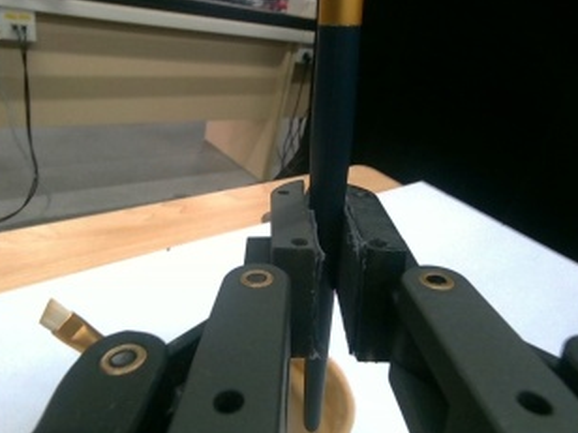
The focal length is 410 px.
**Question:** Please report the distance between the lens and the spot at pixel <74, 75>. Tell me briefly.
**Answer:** Roughly 1.29 m from the viewpoint.

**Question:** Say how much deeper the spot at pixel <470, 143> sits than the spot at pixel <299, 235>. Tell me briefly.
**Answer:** Estimated 1.08 m.

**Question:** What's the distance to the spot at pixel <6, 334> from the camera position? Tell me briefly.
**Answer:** 0.23 m.

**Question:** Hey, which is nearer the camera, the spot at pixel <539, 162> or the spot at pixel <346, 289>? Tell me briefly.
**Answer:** It looks like the spot at pixel <346, 289> is nearer.

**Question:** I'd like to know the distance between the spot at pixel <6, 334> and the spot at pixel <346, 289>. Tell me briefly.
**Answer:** Estimated: 0.23 m.

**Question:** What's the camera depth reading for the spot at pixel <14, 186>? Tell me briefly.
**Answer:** I'd estimate 1.57 m.

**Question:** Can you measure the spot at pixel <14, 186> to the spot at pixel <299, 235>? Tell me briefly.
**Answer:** 1.85 m

